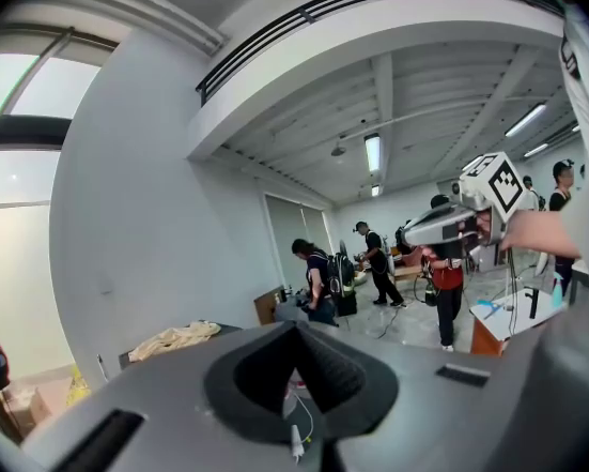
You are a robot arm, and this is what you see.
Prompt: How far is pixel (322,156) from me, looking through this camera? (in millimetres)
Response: 2547 millimetres or so.

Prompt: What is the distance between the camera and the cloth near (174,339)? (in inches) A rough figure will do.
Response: I'd say 24 inches.

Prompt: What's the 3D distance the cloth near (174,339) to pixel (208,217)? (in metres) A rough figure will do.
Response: Straight line: 1.19 metres.

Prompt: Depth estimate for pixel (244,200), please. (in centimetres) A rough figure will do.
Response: It's roughly 205 centimetres from the lens.

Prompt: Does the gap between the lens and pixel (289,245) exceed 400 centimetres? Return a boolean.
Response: False

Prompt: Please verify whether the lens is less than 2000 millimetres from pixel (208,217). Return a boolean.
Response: True

